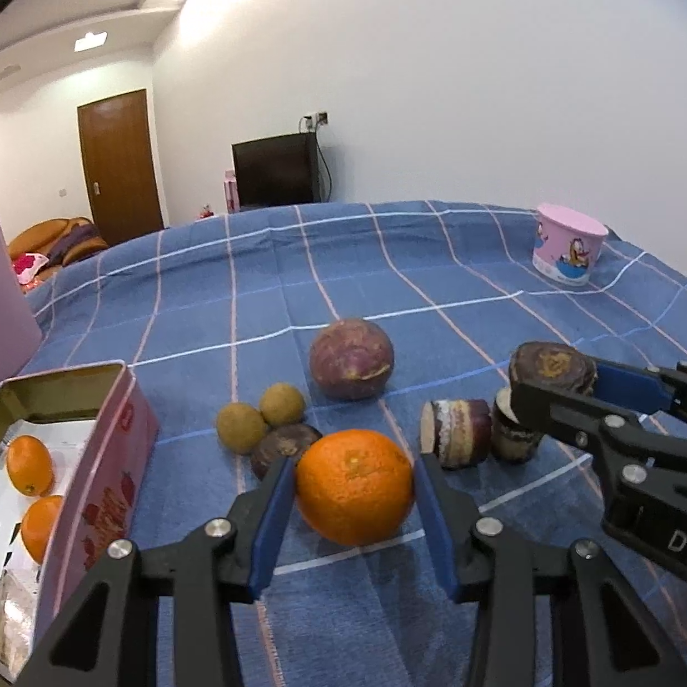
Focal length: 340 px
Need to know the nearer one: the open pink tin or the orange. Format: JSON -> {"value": "orange"}
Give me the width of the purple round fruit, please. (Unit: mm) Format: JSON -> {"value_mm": 49}
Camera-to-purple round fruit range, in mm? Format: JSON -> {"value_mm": 183}
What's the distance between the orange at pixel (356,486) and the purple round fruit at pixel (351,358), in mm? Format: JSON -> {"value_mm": 86}
